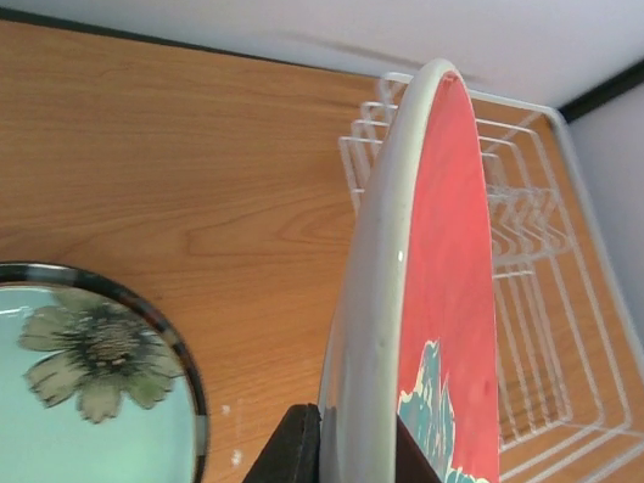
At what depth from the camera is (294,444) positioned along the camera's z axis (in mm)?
72

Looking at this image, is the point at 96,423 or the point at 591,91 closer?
the point at 96,423

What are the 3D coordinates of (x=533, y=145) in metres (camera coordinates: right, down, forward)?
(0.348, -0.158, 0.778)

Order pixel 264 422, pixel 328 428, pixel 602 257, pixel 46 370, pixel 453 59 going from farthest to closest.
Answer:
pixel 602 257 > pixel 453 59 > pixel 264 422 > pixel 46 370 > pixel 328 428

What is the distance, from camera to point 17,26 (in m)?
0.392

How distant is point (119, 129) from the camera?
1.345 feet

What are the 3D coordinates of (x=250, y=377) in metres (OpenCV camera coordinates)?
(-0.060, 0.115, 0.398)

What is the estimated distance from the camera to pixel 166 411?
12.68 inches

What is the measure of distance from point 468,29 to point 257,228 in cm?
36.2

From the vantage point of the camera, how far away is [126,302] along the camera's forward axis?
1.065ft

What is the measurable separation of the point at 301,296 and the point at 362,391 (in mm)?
381

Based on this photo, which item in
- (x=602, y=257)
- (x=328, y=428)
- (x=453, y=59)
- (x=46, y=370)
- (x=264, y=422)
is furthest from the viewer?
(x=602, y=257)

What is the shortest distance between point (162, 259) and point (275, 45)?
27.7 cm

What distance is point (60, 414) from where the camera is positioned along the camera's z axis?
11.57 inches

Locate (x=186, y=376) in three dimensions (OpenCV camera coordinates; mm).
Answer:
(-94, 94, 330)

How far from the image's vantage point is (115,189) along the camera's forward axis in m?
0.391

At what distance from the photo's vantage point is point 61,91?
1.292 feet

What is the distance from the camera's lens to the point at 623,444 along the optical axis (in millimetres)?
650

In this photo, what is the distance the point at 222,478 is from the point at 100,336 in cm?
14.5

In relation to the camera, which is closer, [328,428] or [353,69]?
[328,428]

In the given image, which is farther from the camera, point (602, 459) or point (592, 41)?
point (592, 41)

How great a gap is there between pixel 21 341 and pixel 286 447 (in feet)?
0.942

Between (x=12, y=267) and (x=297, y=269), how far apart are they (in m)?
0.234
